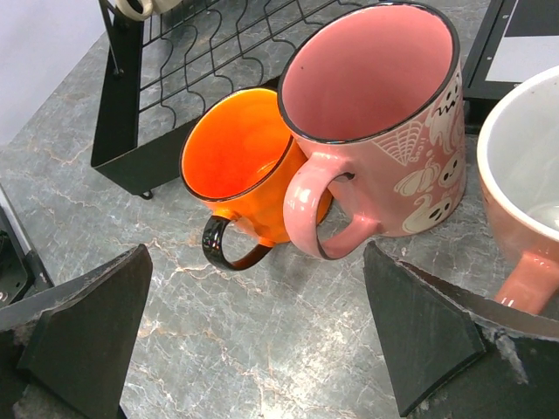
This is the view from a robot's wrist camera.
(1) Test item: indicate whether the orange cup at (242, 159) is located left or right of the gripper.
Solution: left
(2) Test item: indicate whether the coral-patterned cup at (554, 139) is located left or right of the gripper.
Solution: right
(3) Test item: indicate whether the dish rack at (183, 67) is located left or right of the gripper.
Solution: left
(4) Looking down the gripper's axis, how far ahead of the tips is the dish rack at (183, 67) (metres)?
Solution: around 0.360 metres
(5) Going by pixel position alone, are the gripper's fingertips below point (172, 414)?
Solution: no
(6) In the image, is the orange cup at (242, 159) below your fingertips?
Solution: no
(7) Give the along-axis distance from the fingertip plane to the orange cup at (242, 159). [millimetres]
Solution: around 137 millimetres
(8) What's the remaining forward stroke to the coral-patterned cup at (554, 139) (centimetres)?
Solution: around 5.5 centimetres
